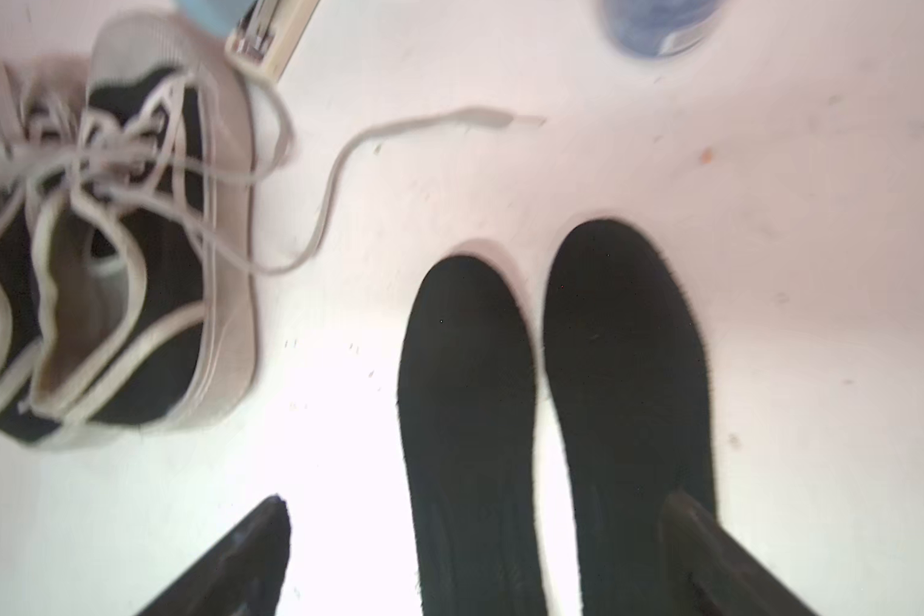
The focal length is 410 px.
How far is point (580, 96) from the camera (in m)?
0.234
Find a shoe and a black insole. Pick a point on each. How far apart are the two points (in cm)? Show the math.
Shoe: pixel (147, 313), depth ≈ 20.3 cm
Black insole: pixel (468, 359), depth ≈ 22.8 cm
Difference across the image ≈ 16.0 cm
Depth difference = 22.8 − 20.3 = 2.5 cm
Total distance = √(difference across the image² + depth difference²) = √(16.0² + 2.5²) = 16.2 cm
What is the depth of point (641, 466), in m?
0.206
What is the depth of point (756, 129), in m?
0.215
